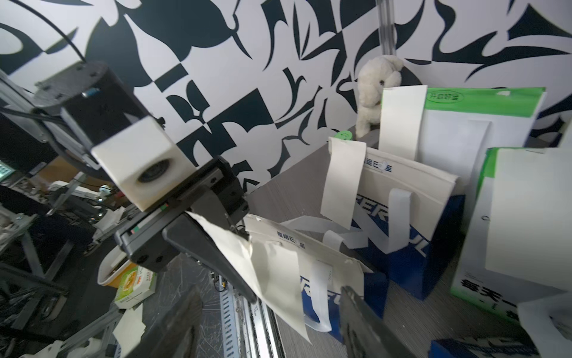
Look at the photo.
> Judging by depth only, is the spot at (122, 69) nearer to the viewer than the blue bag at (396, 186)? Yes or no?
no
